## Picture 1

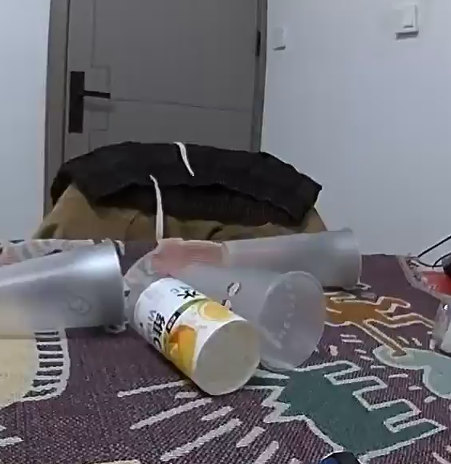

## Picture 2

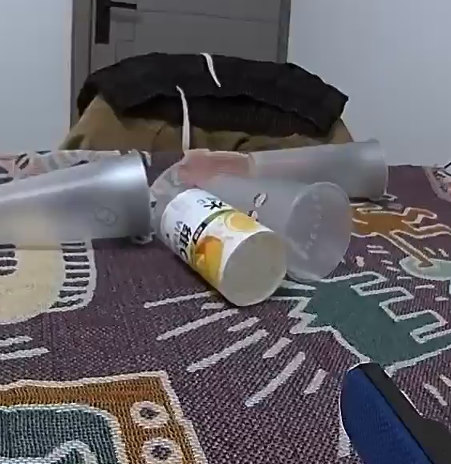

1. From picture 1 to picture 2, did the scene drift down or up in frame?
up
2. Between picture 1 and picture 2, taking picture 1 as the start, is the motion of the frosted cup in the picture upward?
yes
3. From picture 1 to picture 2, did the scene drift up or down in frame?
up
